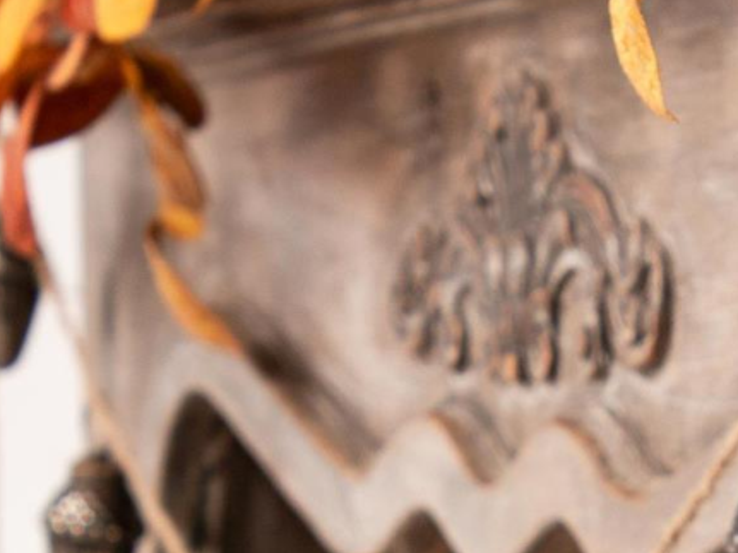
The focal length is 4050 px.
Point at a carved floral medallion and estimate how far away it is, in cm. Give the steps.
Pixel: (533, 264)
Endpoints: (493, 98), (567, 379)
Span in pixels = √((567 - 493)² + (379 - 98)²) = 291 px
True span ≈ 9.3 cm
Distance = focal length × true span / span in pixels = 4050 × 9.3 / 291 = 129.4 cm
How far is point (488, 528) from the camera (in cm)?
131.6
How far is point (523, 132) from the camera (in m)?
1.303
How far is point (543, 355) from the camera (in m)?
1.299
